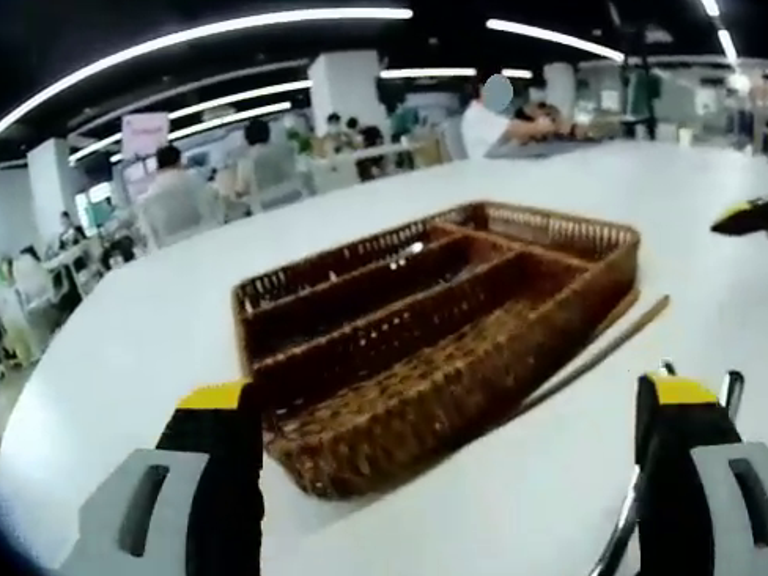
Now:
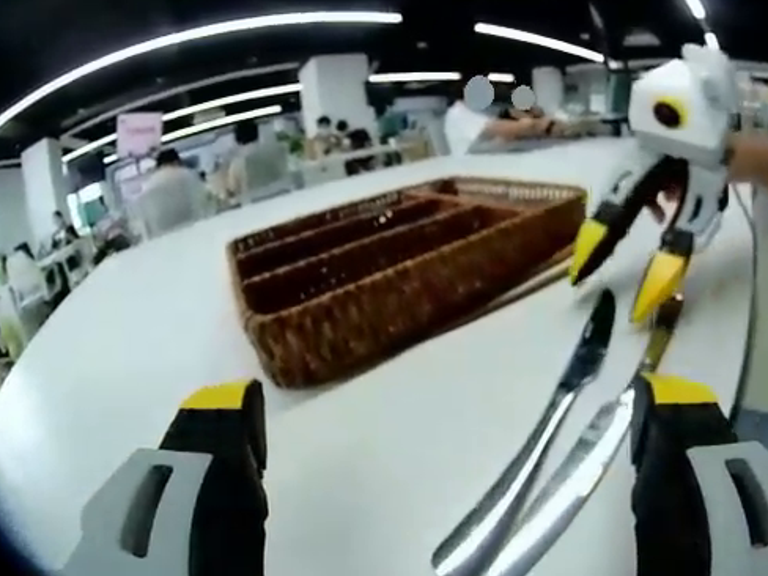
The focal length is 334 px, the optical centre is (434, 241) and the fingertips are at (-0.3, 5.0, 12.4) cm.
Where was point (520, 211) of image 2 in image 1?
[574, 267]
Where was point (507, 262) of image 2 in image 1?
[566, 332]
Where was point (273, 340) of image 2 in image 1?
[301, 464]
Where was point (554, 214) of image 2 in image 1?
[612, 267]
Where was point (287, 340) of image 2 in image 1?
[318, 464]
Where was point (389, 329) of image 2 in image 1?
[436, 428]
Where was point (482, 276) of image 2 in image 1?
[538, 352]
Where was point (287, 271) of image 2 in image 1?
[305, 350]
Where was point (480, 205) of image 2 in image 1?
[523, 251]
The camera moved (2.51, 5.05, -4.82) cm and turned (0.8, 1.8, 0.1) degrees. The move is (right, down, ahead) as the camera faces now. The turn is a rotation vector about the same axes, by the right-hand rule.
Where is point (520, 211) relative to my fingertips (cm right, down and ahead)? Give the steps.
In image 1: (574, 267)
Lens distortion: small
Without the rotation = (574, 267) rotated by (-0.8, -1.8, -0.1) degrees = (562, 271)
Shift in y = 271 − 211 = 60 px
Pixels from centre = 271 − 241 = 30 px
Depth = (focal length × move down − pixels from centre × move ahead) ÷ shift = (334 × 5.05 − 30 × (-4.82)) ÷ 60 = (1686.7 − (-144.6)) ÷ 60 = 1831.3 ÷ 60 = 30.5 cm
Right of the camera = (x − centre x) × depth ÷ focal length = (520 − 434) × 30.5 ÷ 334 = 7.9 cm
Down from the camera = (y − centre y) × depth ÷ focal length = (211 − 241) × 30.5 ÷ 334 = -2.7 cm
Offset = (right, down, depth) − fingertips = (7.9, -2.7, 30.5) − (-0.3, 5.0, 12.4) = (8.2, -7.7, 18.1) cm
Is that point where the fingertips would close? no
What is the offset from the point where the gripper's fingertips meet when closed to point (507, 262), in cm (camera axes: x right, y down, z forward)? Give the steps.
In image 1: (566, 332)
Lens distortion: too large to triangulate
Depth by eye ≈ 26.5 cm
Right of the camera = (x − centre x) × depth ÷ focal length = (507 − 434) × 26.5 ÷ 334 = 5.8 cm
Down from the camera = (y − centre y) × depth ÷ focal length = (262 − 241) × 26.5 ÷ 334 = 1.7 cm
Offset = (right, down, depth) − fingertips = (5.8, 1.7, 26.5) − (-0.3, 5.0, 12.4) = (6.1, -3.3, 14.1) cm
Is that point where the fingertips would close? no
